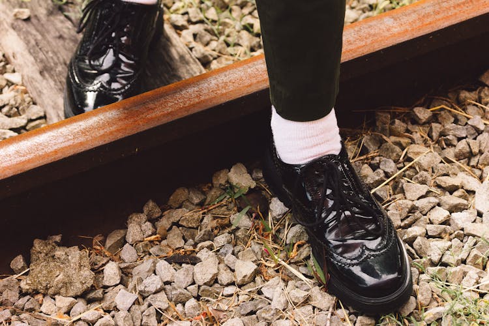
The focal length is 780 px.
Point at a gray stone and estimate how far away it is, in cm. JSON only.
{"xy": [58, 270], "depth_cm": 102.9}
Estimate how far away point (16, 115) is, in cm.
124.2
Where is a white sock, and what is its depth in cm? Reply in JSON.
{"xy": [305, 138], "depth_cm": 99.8}
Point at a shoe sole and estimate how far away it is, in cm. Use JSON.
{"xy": [337, 285], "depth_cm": 98.9}
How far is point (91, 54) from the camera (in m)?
1.168
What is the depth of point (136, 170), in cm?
107.5
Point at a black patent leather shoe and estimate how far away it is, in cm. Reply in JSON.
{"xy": [344, 230], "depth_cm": 100.0}
